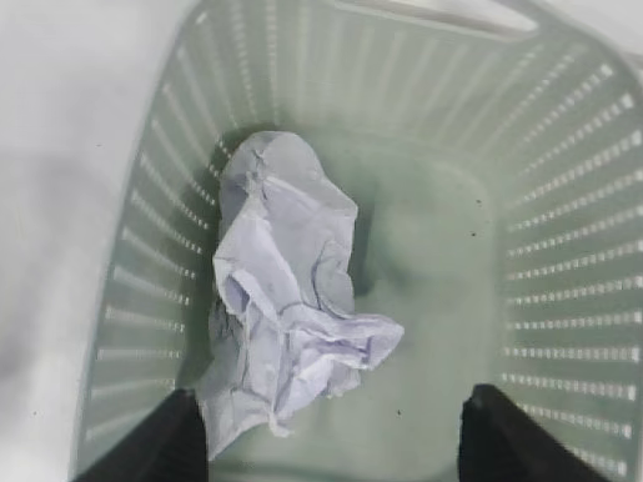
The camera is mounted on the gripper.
Input: Does the ray from the fingers go within 50 millimeters of the basket @ <584, 250>?
Output: No
Input: how much further forward from fingertips to the basket @ <584, 250>
[mm] A rough figure will do. Tell me briefly.
Output: 95 millimeters.
